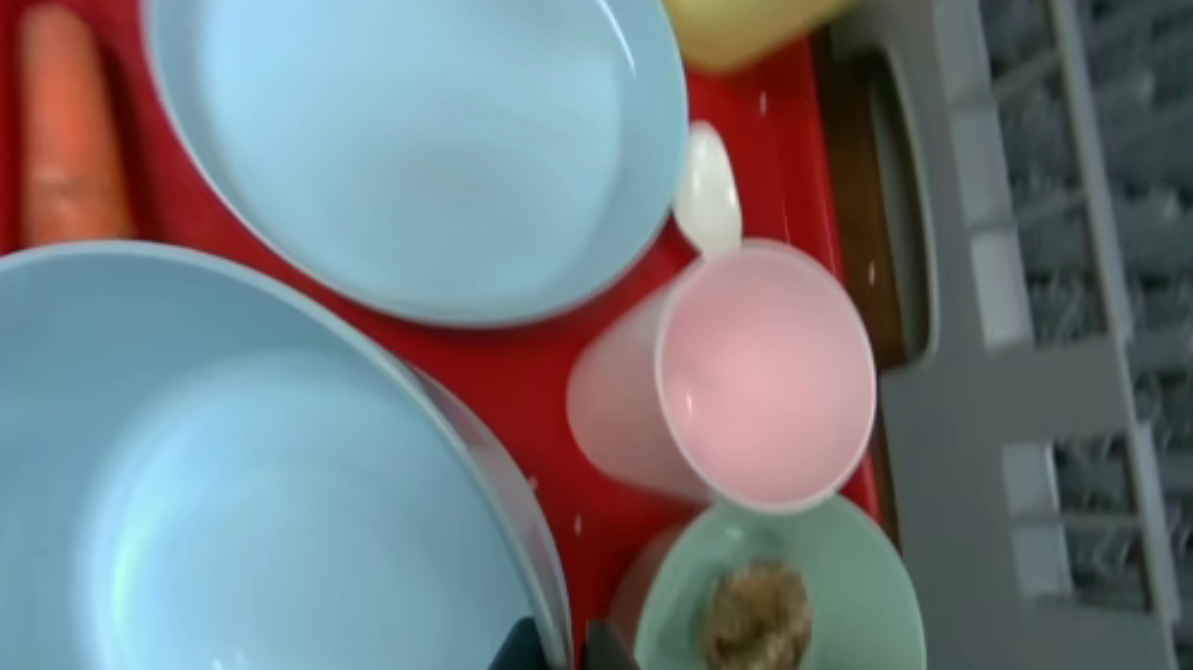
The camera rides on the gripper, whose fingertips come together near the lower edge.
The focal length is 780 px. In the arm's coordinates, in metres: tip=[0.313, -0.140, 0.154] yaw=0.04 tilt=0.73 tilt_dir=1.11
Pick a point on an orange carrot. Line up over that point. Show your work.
Orange carrot: pixel (73, 176)
Going straight down, the gripper lands at: (497, 630)
Offset right in the picture ≈ -0.086 m
Offset up in the picture ≈ 0.107 m
Picture right, in the arm's axes = (cos(yaw), sin(yaw)) = (cos(0.04), sin(0.04)) = (0.999, 0.040)
Picture up, in the arm's axes = (-sin(yaw), cos(yaw)) = (-0.040, 0.999)
Move = offset right × picture right + offset up × picture up = -0.086 × (0.999, 0.040) + 0.107 × (-0.040, 0.999) = (-0.090, 0.103) m
Goal = tip + move = (0.313, -0.140) + (-0.090, 0.103) = (0.223, -0.037) m
Length of the move = √((-0.090)² + 0.103²) = 0.137 m
Lined up before moving (within 0.02 m)? 0.137 ≥ 0.02, so no
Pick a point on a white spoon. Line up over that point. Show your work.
White spoon: pixel (706, 207)
Going straight down, the gripper lands at: (497, 630)
Offset right in the picture ≈ 0.125 m
Offset up in the picture ≈ 0.139 m
Picture right, in the arm's axes = (cos(yaw), sin(yaw)) = (cos(0.04), sin(0.04)) = (0.999, 0.040)
Picture up, in the arm's axes = (-sin(yaw), cos(yaw)) = (-0.040, 0.999)
Move = offset right × picture right + offset up × picture up = 0.125 × (0.999, 0.040) + 0.139 × (-0.040, 0.999) = (0.119, 0.144) m
Goal = tip + move = (0.313, -0.140) + (0.119, 0.144) = (0.432, 0.004) m
Length of the move = √(0.119² + 0.144²) = 0.187 m
Lined up before moving (within 0.02 m)? 0.187 ≥ 0.02, so no
